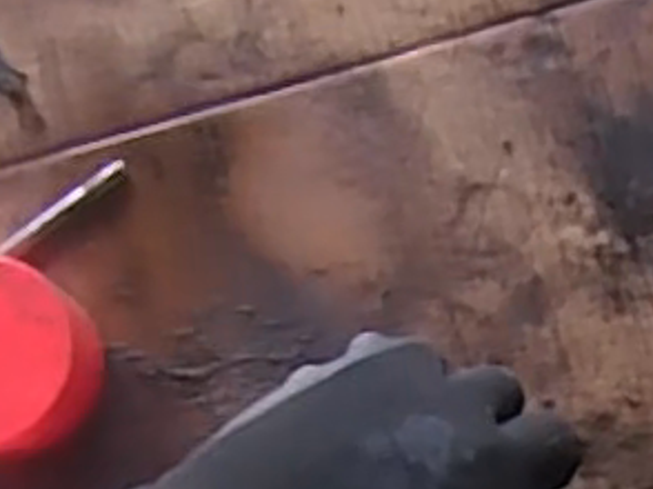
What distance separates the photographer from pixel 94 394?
498mm

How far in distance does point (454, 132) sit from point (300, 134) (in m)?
0.058

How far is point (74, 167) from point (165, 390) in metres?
0.092

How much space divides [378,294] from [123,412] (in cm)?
10.2

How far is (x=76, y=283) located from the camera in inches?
20.42

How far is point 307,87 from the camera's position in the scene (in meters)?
0.533

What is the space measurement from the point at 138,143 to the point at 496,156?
135mm

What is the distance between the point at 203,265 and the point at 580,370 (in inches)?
5.62

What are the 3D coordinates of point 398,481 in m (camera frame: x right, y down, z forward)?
(0.021, 0.068, 0.402)

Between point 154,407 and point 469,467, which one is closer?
point 469,467

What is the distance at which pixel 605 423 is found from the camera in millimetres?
499

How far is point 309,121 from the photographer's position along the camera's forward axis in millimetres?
529

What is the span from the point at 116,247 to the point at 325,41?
4.41 inches

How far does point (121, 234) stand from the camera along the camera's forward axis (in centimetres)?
52.2

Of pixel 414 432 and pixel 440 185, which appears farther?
pixel 440 185

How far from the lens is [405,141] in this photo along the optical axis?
1.722 feet

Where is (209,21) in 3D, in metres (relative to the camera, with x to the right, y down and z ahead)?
(-0.045, -0.086, 0.540)

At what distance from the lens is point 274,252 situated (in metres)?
0.516

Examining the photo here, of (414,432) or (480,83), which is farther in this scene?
(480,83)

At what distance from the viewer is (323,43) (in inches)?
21.13

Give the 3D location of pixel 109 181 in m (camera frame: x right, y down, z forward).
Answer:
(-0.081, -0.024, 0.523)
